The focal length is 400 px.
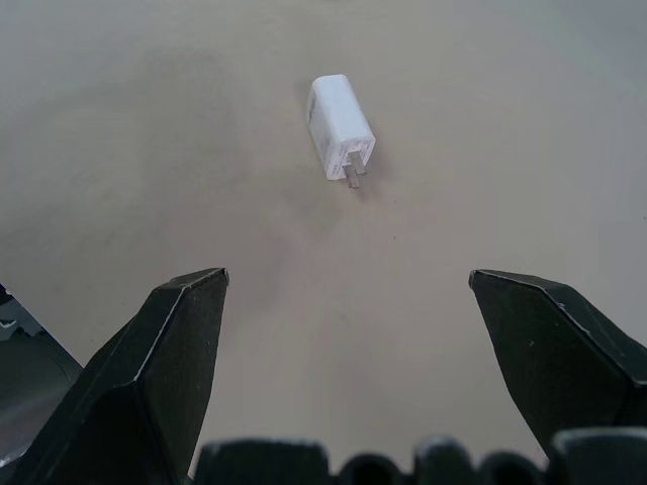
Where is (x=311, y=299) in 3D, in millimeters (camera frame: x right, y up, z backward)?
(-3, -29, -203)

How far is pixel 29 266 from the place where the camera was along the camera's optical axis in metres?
0.19

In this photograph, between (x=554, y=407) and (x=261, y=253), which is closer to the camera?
(x=554, y=407)

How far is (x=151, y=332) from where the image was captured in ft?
0.21

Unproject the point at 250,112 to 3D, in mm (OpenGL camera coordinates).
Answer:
(-43, 82, -251)

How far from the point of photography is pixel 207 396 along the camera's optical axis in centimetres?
8.2

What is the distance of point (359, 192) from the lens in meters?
0.24

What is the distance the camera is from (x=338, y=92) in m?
0.23

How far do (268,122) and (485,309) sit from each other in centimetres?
19.3

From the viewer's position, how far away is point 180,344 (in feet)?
0.23

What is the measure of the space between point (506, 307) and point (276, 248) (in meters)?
0.14

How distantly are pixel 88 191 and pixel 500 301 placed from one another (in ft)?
0.68

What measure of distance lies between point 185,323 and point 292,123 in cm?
20.1

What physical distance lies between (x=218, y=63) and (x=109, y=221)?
129mm

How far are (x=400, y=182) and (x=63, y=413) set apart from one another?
22.1 cm

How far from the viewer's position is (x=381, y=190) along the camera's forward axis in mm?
244

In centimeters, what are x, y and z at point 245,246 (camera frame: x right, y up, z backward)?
(-3.9, -0.2, -21.3)

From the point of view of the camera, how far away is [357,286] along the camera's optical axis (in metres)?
0.21

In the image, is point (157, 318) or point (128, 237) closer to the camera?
point (157, 318)

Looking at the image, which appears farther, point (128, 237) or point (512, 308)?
point (128, 237)

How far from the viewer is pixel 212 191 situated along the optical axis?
0.22 meters
